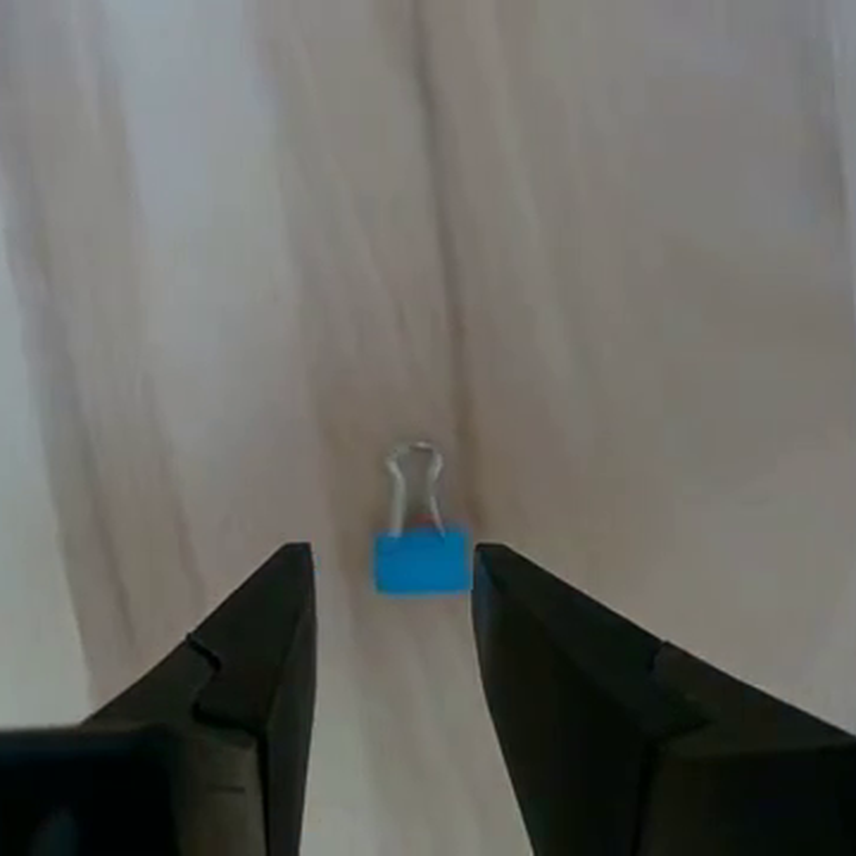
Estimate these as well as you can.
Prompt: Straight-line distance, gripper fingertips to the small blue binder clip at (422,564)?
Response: 0.7 inches

